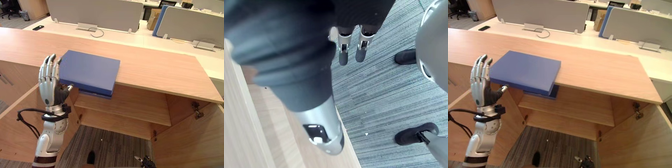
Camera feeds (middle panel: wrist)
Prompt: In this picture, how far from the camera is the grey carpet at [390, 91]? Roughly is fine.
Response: About 562mm.

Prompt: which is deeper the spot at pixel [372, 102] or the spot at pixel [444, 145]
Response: The spot at pixel [372, 102] is the farther one.

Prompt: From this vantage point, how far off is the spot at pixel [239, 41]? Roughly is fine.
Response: Looks like 46mm.

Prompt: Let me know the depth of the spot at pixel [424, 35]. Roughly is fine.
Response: It's about 175mm away.

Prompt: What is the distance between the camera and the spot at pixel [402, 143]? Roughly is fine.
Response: I'd estimate 529mm.

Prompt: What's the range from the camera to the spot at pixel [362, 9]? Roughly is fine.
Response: Roughly 64mm.

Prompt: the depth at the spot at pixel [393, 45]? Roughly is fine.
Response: 550mm from the camera.

